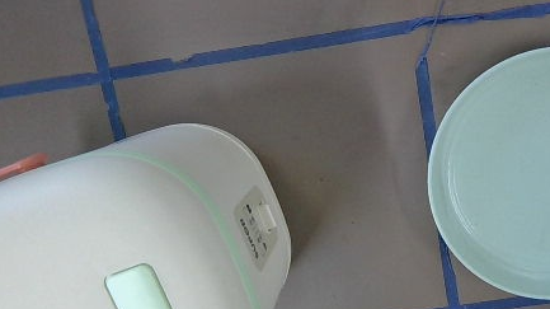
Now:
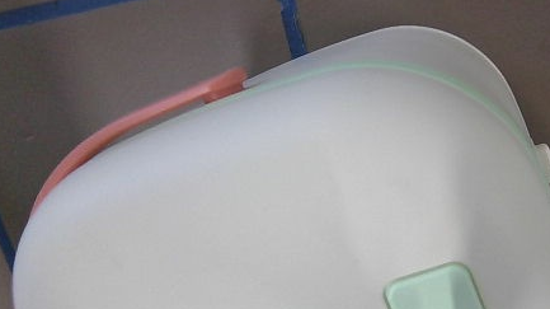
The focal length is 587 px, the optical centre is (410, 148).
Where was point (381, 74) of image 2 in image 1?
[113, 159]
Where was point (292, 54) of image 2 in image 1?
[115, 140]
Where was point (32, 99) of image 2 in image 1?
out of view
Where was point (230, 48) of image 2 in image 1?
[69, 135]
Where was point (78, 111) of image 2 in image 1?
out of view
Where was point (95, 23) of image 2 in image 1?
out of view
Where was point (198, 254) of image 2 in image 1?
out of view
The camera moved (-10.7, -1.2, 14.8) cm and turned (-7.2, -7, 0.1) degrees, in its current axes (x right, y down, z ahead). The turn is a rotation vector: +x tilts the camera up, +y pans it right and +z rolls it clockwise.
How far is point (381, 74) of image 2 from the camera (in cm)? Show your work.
Match in image 1: (113, 159)
Lens distortion: small
Without the rotation = (113, 159) rotated by (7.2, 7, -0.1) degrees = (197, 87)
Shift in x = 197 − 381 = -184 px
Pixels from centre = 197 − 410 = -213 px
Depth = (focal length × move right − pixels from centre × move ahead) / shift = (587 × (-10.7) − (-213) × 14.8) / (-184) = (-6280.9 − (-3152.4)) / (-184) = -3128.5 / (-184) = 17.0 cm
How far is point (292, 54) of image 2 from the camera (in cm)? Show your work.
Match in image 1: (115, 140)
Lens distortion: small
Without the rotation = (115, 140) rotated by (7.2, 7, -0.1) degrees = (198, 68)
Shift in x = 198 − 292 = -94 px
Pixels from centre = 198 − 410 = -212 px
Depth = (focal length × move right − pixels from centre × move ahead) / shift = (587 × (-10.7) − (-212) × 14.8) / (-94) = (-6280.9 − (-3137.6)) / (-94) = -3143.3 / (-94) = 33.4 cm
